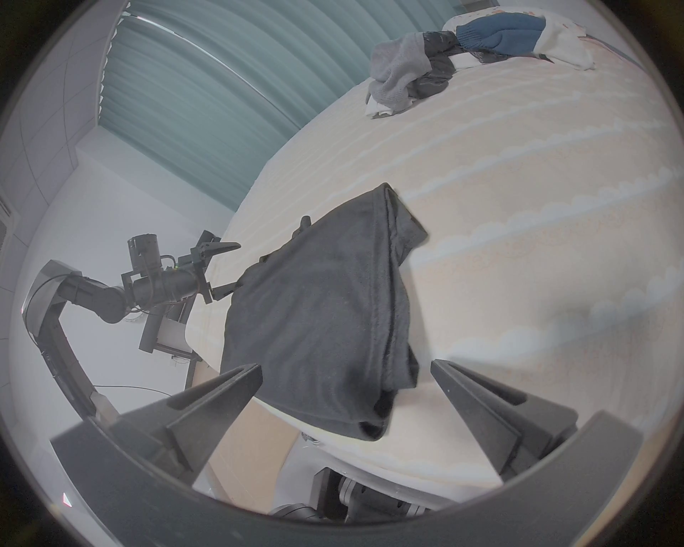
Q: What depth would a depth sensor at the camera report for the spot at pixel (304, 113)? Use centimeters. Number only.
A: 119.8
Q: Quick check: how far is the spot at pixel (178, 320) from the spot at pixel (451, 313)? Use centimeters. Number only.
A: 260.2
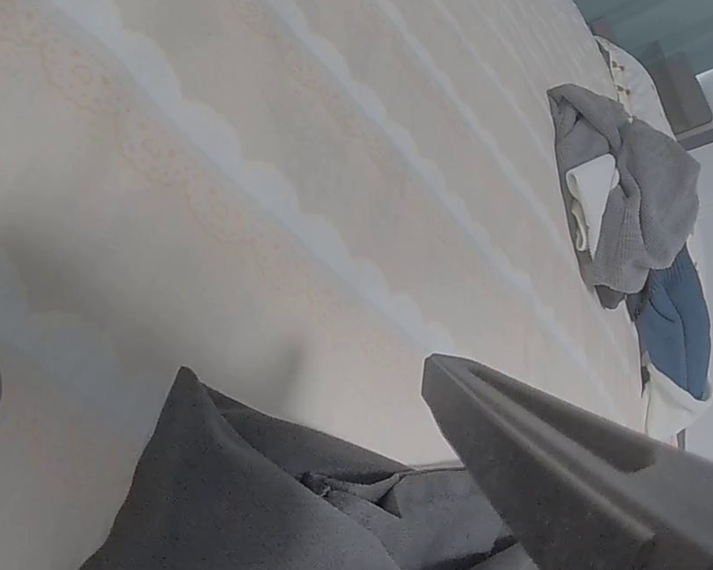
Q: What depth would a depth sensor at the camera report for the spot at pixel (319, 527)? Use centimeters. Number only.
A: 13.2
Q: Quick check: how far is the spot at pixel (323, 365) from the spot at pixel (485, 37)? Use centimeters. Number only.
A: 32.5
